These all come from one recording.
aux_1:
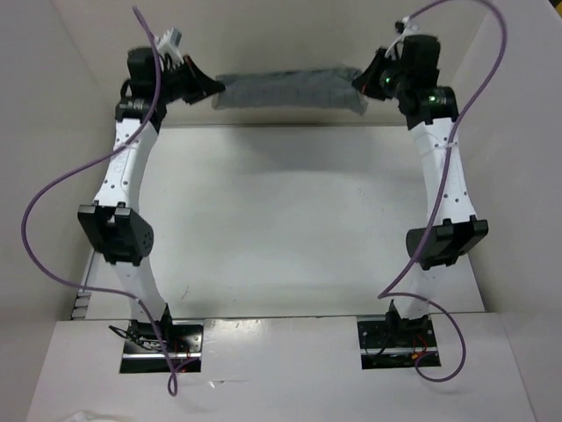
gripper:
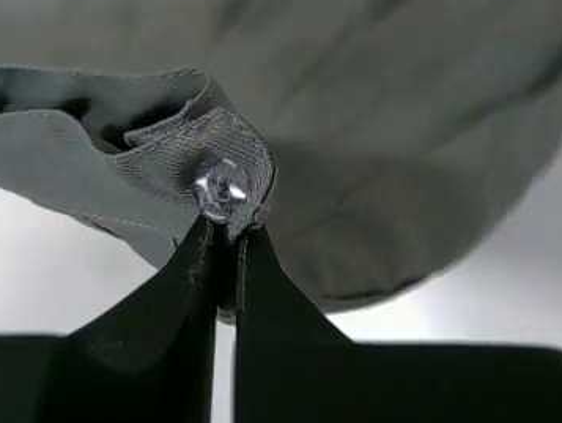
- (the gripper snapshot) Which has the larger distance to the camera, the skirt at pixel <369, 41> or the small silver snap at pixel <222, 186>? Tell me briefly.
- The skirt, I'd say.
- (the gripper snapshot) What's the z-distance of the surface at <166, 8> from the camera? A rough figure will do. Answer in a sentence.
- I'd estimate 403 mm.
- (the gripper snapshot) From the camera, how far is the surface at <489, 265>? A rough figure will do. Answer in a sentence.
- It's about 499 mm away.
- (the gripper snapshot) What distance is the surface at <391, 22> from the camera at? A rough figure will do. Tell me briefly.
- 359 mm, roughly.
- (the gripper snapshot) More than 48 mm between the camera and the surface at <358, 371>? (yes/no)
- No.
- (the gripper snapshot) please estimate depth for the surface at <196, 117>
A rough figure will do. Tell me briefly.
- Roughly 140 mm.
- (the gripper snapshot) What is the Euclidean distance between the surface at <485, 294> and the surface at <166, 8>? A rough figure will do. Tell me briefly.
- 324 mm or so.
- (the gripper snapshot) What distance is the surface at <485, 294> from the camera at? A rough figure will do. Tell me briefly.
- Roughly 497 mm from the viewpoint.
